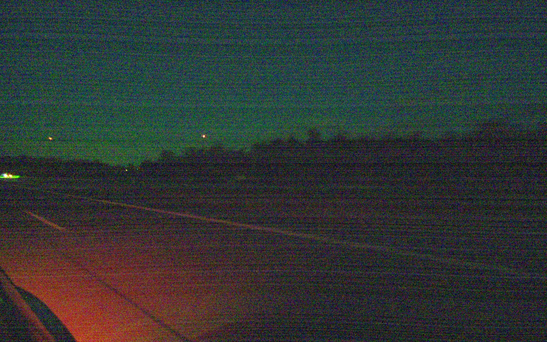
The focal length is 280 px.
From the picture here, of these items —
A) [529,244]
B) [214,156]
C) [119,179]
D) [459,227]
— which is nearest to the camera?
[529,244]

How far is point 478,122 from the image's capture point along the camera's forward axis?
2466 cm

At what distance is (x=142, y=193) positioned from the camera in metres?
17.8

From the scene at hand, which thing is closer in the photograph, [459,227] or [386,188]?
[459,227]

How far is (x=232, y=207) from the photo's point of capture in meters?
11.8

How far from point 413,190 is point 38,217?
89.1 ft

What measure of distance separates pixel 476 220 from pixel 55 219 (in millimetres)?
12499

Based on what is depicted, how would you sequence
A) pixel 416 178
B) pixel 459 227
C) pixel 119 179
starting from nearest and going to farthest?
1. pixel 459 227
2. pixel 416 178
3. pixel 119 179

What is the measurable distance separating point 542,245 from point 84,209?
15471 mm

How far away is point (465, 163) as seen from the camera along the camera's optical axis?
2512 cm

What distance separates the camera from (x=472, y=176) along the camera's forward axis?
23.1 m

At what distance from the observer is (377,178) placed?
29430 mm

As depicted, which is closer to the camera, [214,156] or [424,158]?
[214,156]

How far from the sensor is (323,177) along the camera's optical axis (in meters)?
34.6

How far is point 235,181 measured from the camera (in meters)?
46.1

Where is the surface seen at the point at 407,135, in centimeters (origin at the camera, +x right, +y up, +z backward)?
(3573, 856, -7332)

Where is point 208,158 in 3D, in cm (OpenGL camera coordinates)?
(-1093, 205, -5116)

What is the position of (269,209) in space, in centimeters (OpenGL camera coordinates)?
(1, -140, -1044)

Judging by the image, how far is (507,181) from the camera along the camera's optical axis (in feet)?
72.1

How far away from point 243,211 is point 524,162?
2448 centimetres

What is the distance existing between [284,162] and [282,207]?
2813 cm

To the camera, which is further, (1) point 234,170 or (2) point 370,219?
(1) point 234,170

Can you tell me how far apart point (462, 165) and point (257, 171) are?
25409mm
